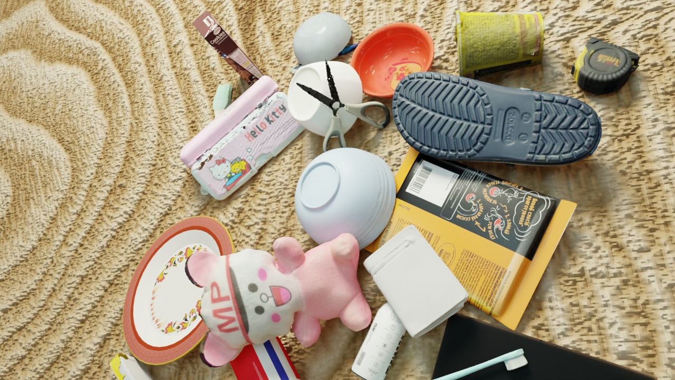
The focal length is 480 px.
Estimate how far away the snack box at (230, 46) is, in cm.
82.3
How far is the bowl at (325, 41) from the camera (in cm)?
81.2
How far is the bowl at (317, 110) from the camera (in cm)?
72.5
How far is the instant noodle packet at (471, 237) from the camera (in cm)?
60.4
